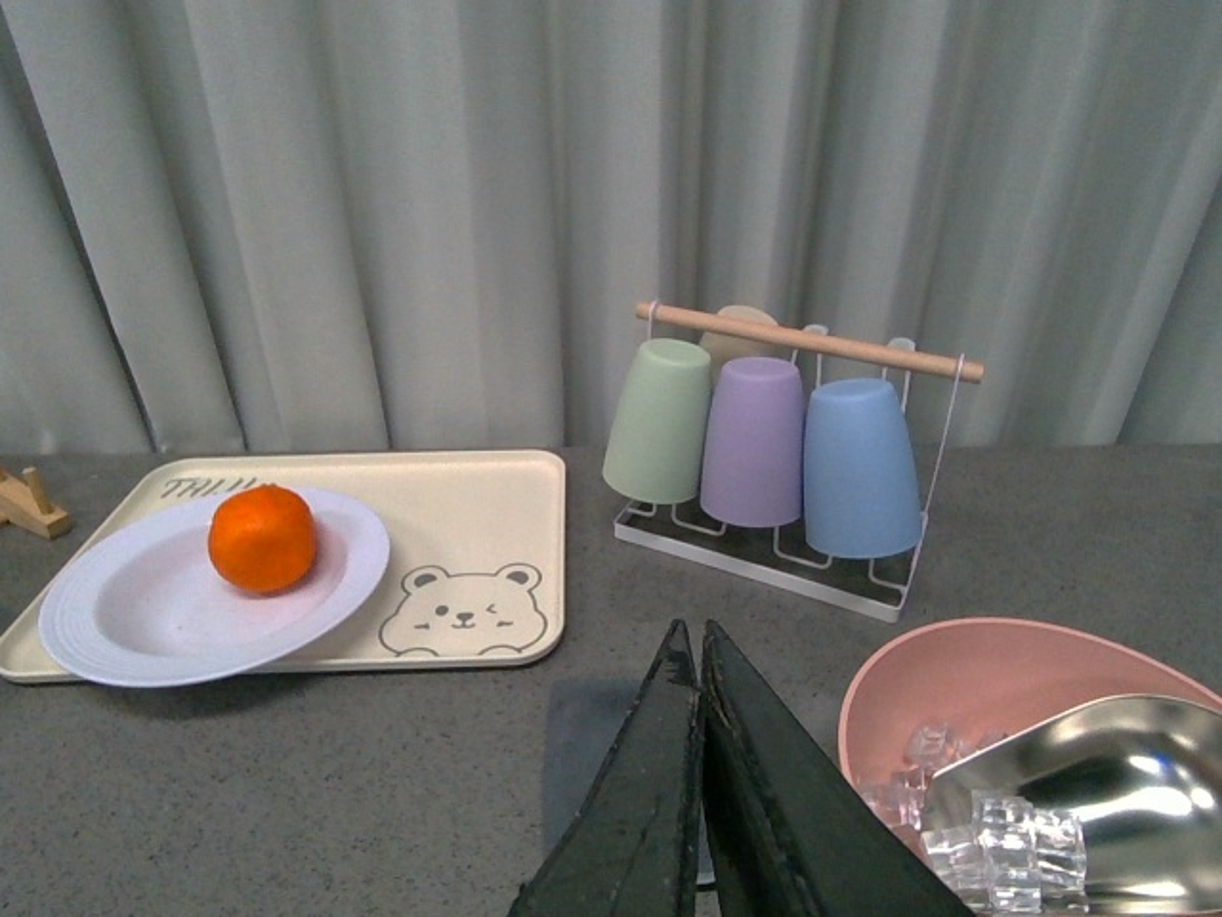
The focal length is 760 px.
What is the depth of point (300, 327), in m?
0.685
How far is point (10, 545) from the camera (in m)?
0.628
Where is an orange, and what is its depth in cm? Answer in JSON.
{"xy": [260, 535], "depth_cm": 52.7}
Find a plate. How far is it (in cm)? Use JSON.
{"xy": [138, 616], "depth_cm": 53.4}
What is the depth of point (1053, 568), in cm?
60.5
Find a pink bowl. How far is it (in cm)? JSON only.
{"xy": [982, 677], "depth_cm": 41.1}
